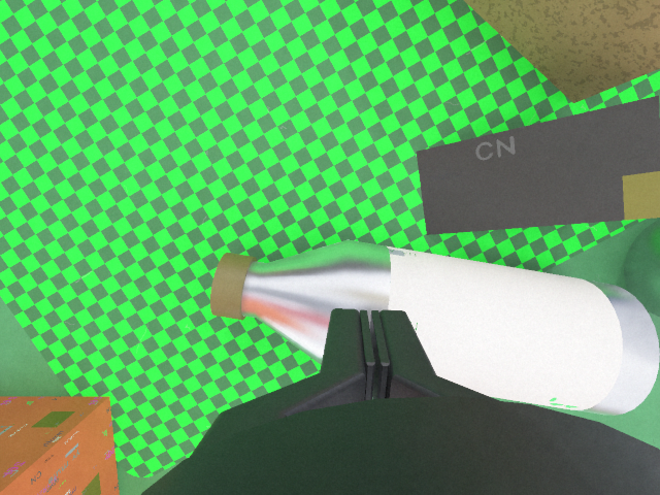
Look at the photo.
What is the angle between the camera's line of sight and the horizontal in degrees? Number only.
82
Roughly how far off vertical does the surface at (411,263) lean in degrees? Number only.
28
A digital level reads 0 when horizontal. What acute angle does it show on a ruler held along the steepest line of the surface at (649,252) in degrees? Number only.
83
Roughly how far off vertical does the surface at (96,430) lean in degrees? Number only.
0
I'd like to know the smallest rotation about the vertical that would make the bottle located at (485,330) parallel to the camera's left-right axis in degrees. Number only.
10
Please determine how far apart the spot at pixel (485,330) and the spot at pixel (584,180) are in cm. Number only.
8
